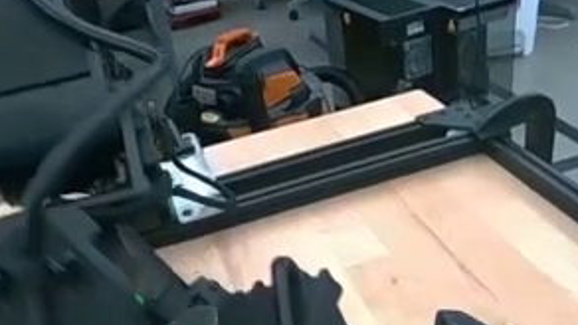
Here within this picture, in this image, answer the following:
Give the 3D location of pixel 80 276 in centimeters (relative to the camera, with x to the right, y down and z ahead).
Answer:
(-6.9, 3.8, 20.6)

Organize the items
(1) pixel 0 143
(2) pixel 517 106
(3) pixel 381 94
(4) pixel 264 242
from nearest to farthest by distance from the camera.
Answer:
(1) pixel 0 143, (4) pixel 264 242, (2) pixel 517 106, (3) pixel 381 94

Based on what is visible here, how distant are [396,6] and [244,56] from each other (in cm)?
70.3

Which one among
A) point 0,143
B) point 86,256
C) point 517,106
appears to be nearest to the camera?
point 86,256

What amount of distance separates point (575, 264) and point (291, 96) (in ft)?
4.68

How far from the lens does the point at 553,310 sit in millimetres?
476

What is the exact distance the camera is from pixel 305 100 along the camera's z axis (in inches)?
76.41

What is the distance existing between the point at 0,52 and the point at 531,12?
3.04 meters

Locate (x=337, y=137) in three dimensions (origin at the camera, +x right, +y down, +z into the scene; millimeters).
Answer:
(56, -27, 763)

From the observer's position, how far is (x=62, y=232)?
0.21 meters

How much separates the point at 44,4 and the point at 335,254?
0.36m

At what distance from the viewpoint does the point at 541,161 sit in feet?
2.08

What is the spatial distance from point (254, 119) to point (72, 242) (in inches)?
64.95

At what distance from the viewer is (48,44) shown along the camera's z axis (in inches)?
11.08

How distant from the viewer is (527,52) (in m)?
3.10

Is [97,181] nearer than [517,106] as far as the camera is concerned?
Yes

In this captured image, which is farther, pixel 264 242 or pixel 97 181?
pixel 264 242

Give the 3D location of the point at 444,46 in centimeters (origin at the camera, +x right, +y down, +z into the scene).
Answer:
(52.5, -38.8, 223.4)

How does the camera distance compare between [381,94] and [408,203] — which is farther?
[381,94]

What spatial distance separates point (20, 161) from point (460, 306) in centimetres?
35.4

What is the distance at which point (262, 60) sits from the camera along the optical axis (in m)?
1.85

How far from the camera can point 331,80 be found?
2.33 meters

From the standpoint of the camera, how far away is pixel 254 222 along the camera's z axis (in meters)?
0.64
